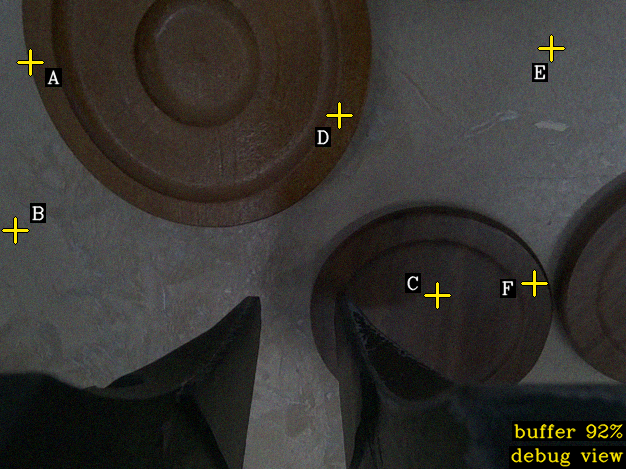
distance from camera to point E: 11.9 cm
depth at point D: 12.4 cm
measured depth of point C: 14.7 cm
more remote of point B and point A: point B
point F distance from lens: 13.9 cm
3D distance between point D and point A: 10.1 cm
